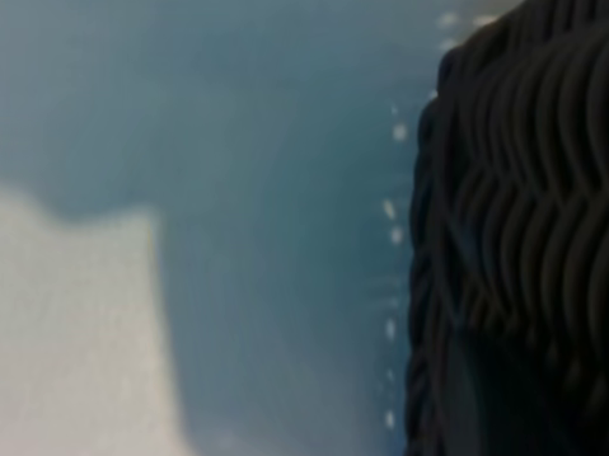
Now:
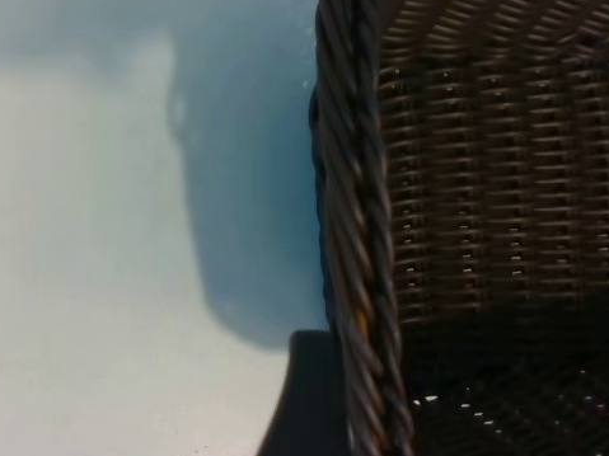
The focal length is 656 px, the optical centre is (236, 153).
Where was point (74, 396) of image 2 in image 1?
out of view
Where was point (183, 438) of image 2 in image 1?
out of view
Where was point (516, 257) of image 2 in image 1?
out of view
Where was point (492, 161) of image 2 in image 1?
out of view
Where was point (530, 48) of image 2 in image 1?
out of view
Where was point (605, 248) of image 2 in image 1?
out of view
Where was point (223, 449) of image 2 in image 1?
out of view
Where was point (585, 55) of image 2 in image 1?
out of view
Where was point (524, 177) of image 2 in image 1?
out of view
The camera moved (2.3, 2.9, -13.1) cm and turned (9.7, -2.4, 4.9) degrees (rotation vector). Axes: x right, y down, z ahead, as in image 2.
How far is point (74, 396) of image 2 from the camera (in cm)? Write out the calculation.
Match in image 1: out of view, so can't triangulate
Depth by eye ≈ 29.2 cm
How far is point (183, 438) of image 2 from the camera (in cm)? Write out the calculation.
Match in image 1: out of view, so can't triangulate
Depth by eye ≈ 30.4 cm
